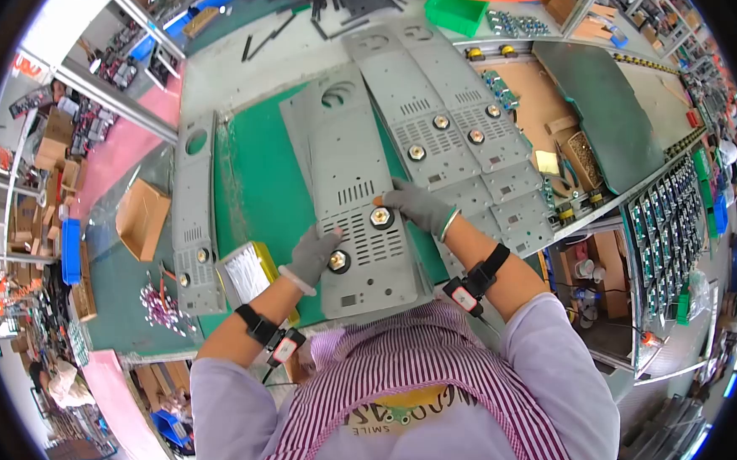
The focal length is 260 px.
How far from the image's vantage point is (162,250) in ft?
1.915

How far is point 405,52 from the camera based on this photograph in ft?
1.836

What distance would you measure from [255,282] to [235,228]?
0.147 metres

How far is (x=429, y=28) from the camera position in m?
0.578

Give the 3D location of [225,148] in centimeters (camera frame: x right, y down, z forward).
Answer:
(-38.9, -22.2, 60.3)

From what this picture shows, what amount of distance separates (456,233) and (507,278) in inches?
3.81

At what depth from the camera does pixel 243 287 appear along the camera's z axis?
1.787ft

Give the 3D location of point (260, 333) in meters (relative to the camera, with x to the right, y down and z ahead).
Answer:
(-0.147, 0.142, 0.311)

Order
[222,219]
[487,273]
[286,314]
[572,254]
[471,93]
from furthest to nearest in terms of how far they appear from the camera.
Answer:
[572,254] → [222,219] → [471,93] → [286,314] → [487,273]

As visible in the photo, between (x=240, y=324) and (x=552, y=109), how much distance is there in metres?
0.990

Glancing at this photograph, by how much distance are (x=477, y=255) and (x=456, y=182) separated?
0.705 feet

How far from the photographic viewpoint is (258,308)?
329 mm

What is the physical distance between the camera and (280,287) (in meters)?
0.348

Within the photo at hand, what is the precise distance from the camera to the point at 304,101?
1.891ft

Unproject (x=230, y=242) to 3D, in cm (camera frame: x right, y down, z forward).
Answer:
(-34.4, 3.1, 57.9)

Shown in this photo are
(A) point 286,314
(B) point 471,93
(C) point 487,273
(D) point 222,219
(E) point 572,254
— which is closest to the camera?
(C) point 487,273

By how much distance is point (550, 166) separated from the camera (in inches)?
24.12

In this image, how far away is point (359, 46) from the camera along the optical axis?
23.43 inches

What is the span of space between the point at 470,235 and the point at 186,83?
1043 mm

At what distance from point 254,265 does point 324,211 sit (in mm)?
237

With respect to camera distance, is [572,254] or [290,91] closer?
[290,91]

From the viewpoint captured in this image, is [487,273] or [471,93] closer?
[487,273]

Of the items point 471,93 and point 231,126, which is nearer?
point 471,93
